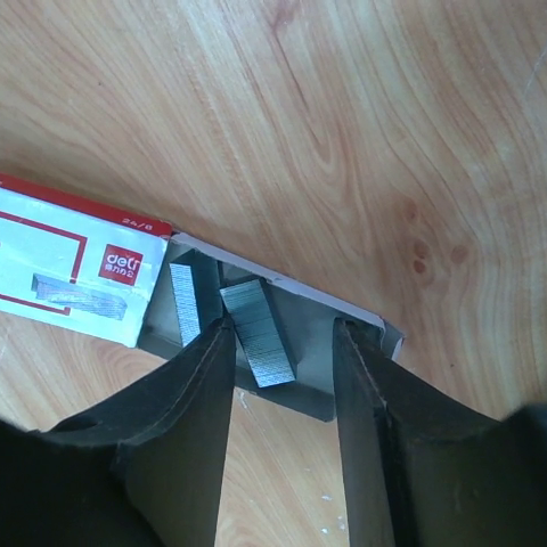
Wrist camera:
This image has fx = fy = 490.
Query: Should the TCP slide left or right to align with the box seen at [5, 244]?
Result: left
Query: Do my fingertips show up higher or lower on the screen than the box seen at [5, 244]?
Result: lower
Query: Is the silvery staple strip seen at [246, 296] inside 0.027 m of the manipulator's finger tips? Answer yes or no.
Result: yes
